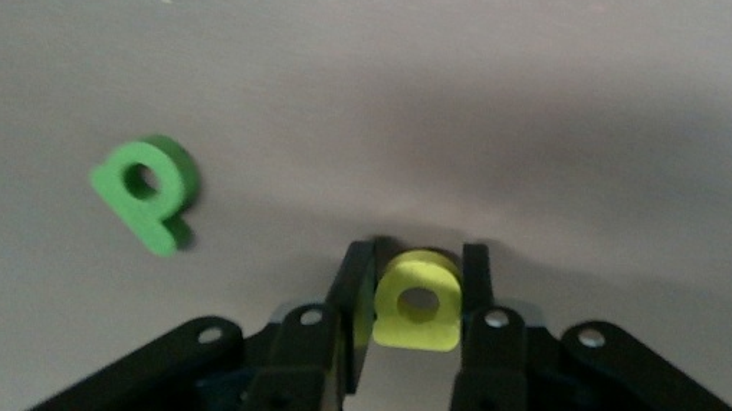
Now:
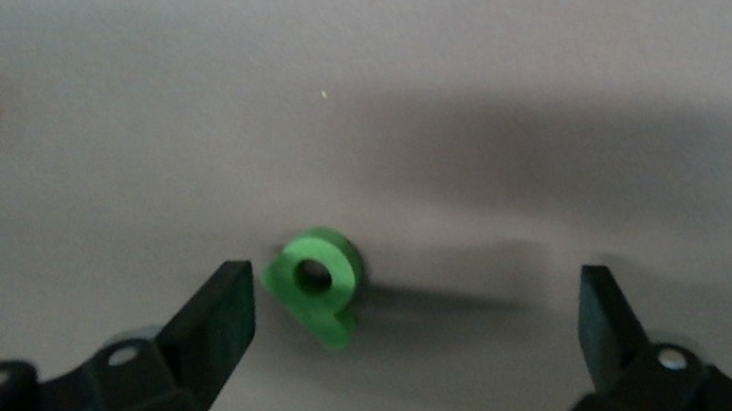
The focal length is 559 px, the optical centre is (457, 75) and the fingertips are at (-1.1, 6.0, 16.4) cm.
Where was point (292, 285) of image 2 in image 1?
[119, 184]
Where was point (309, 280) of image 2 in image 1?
[142, 185]
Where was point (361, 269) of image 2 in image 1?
[196, 182]
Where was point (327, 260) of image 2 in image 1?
[156, 167]
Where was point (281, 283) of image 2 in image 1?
[107, 181]
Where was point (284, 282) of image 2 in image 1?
[110, 180]
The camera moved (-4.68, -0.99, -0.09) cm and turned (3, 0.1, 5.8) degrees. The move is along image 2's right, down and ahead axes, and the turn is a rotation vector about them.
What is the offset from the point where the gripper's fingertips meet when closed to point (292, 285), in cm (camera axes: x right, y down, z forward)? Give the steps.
In image 1: (119, 184)
Lens distortion: small
With the camera's turn undone = (119, 184) rotated by (-3, -0.1, -5.8) degrees = (128, 249)
Parallax in x = 128 − 292 = -164 px
Pixels from centre = 128 − 457 = -329 px
Depth = (focal length × move right − pixels from centre × move ahead) / parallax = (559 × (-4.68) − (-329) × (-0.09)) / (-164) = (-2616.12 − 29.61) / (-164) = -2645.73 / (-164) = 16.1 cm
Right of the camera = (x − centre x) × depth / focal length = (292 − 457) × 16.1 / 559 = -4.8 cm
Down from the camera = (y − centre y) × depth / focal length = (285 − 75) × 16.1 / 559 = 6.0 cm
From the fingertips = (right, down, depth) − fingertips = (-4.8, 6.0, 16.1) − (-1.1, 6.0, 16.4) = (-3.7, 0.0, -0.3) cm
If I closed now, would that point be between the fingertips? maybe
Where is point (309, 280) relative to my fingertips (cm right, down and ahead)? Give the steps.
In image 1: (142, 185)
Lens distortion: small
With the camera's turn undone = (142, 185) rotated by (-3, -0.1, -5.8) degrees = (151, 248)
Parallax in x = 151 − 309 = -158 px
Pixels from centre = 151 − 457 = -306 px
Depth = (focal length × move right − pixels from centre × move ahead) / parallax = (559 × (-4.68) − (-306) × (-0.09)) / (-158) = (-2616.12 − 27.54) / (-158) = -2643.66 / (-158) = 16.7 cm
Right of the camera = (x − centre x) × depth / focal length = (309 − 457) × 16.7 / 559 = -4.4 cm
Down from the camera = (y − centre y) × depth / focal length = (280 − 75) × 16.7 / 559 = 6.1 cm
From the fingertips = (right, down, depth) − fingertips = (-4.4, 6.1, 16.7) − (-1.1, 6.0, 16.4) = (-3.3, 0.1, 0.3) cm
If I closed now, would that point be between the fingertips? maybe
